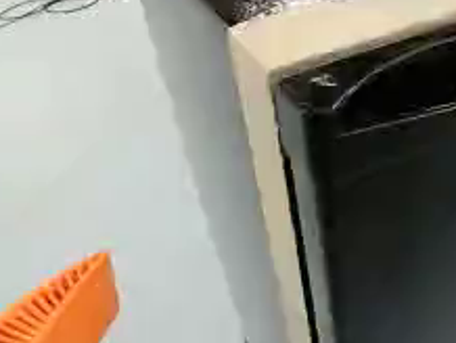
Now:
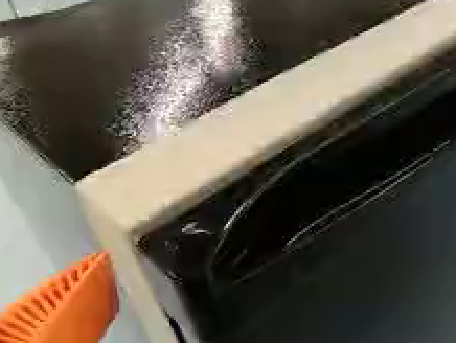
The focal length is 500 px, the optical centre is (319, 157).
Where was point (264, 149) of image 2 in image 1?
[398, 31]
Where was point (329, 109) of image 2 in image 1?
out of view
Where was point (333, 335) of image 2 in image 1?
[418, 215]
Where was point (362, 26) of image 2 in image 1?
out of view
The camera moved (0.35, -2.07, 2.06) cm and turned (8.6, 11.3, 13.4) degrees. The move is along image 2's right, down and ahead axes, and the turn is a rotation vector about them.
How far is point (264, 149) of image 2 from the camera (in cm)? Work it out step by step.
In image 1: (398, 31)
Lens distortion: small
Corrected for the turn = (398, 31) rotated by (-8.6, -11.3, -13.4) degrees = (277, 106)
Shift in y = 106 − 149 = -43 px
Pixels from centre = 106 − 157 = -51 px
Depth = (focal length × move down − pixels from centre × move ahead) / shift = (500 × (-2.07) − (-51) × 2.06) / (-43) = (-1035 − (-105.06)) / (-43) = -929.94 / (-43) = 21.6 cm
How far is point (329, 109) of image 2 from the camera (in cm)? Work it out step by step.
In image 1: out of view, so can't triangulate
Depth by eye ≈ 23.2 cm
